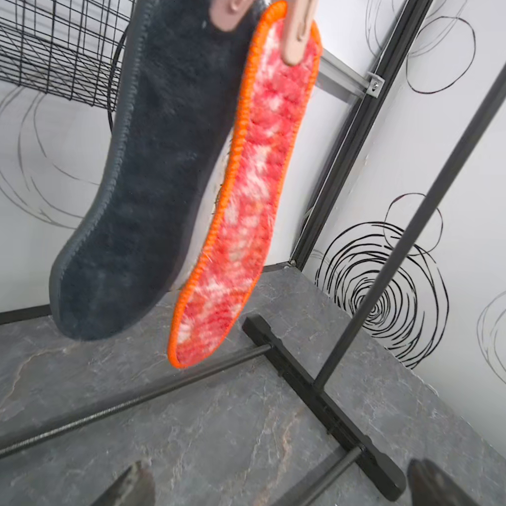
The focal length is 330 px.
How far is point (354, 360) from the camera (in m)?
0.61
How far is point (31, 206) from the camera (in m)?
0.40
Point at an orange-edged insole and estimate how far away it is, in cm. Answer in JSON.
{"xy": [275, 86], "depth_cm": 16.7}
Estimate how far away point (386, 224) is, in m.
0.71
